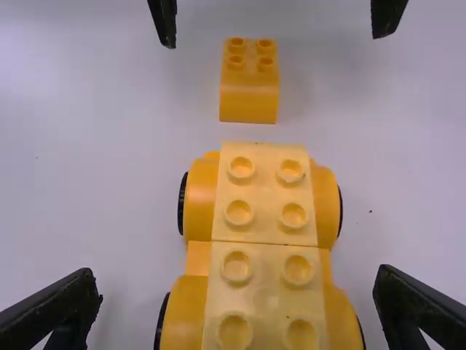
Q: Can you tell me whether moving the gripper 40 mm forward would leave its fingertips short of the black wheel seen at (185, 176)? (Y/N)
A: N
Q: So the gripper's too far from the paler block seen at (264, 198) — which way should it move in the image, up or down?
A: up
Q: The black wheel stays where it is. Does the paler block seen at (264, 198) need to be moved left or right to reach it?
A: left
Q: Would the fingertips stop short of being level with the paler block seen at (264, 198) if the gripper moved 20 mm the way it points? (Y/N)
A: N
